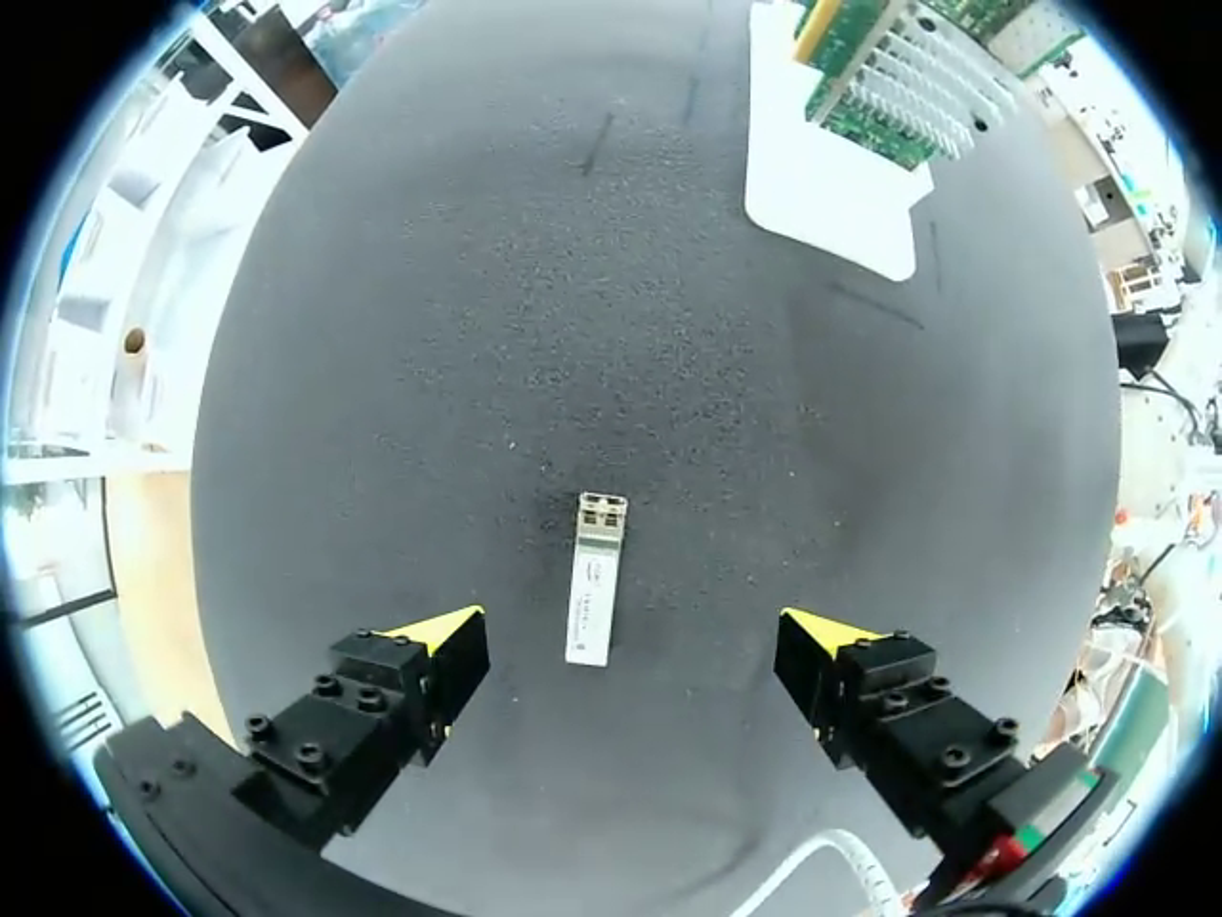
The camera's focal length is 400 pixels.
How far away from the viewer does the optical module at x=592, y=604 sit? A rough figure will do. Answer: 5 inches
